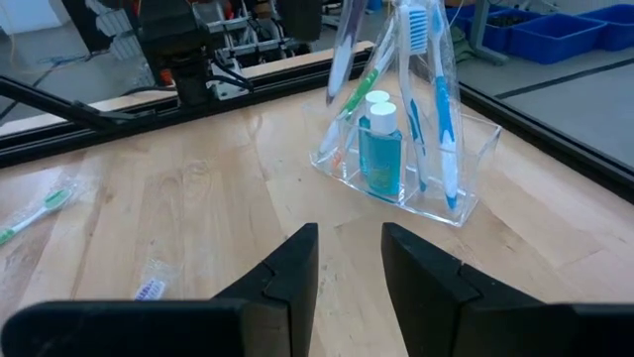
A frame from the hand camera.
the white cap near (x=383, y=124) distance along gripper axis (centimeters) = 18
the toothbrush near (x=57, y=197) sideways distance from gripper (centimeters; use signs: + is right) = -33
end effector to the holder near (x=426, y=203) axial (centimeters) = 19
the white cap near (x=383, y=124) left/right of gripper = right
